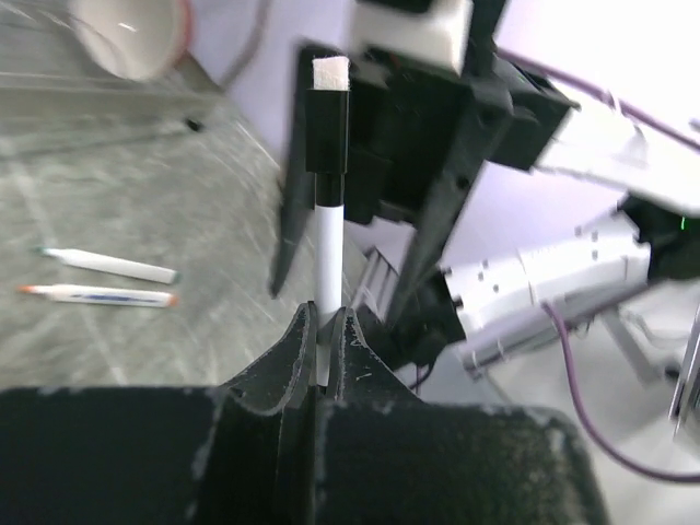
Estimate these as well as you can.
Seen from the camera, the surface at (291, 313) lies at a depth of 49.6 cm.
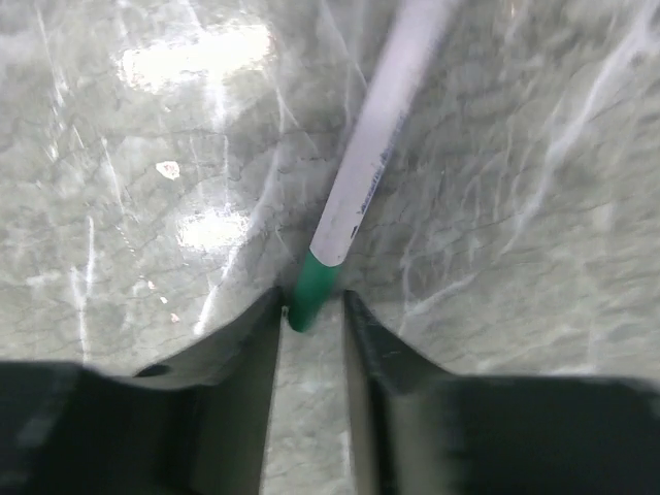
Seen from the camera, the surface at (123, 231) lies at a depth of 13.8 cm.
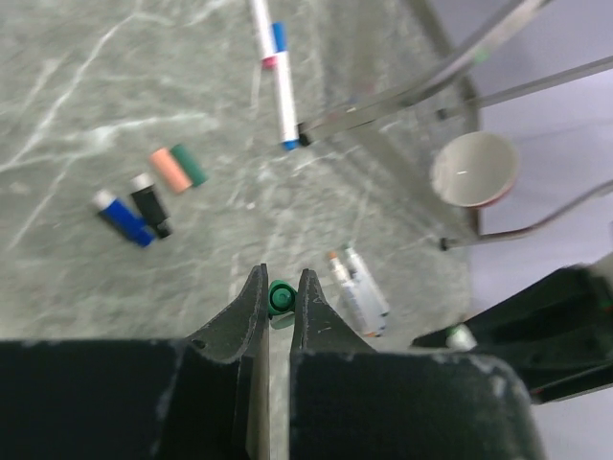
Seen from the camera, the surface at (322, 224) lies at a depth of 38.4 cm.
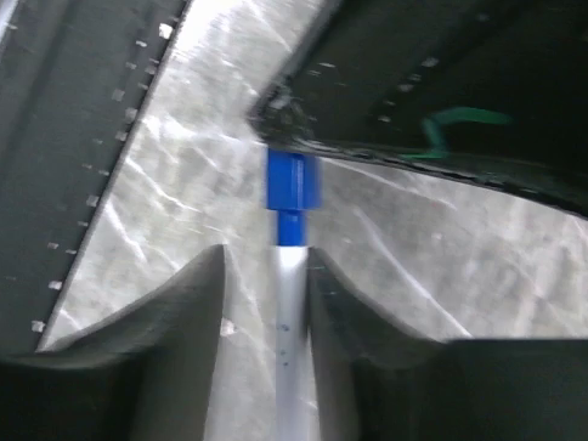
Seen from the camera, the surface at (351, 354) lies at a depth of 7.1 cm.
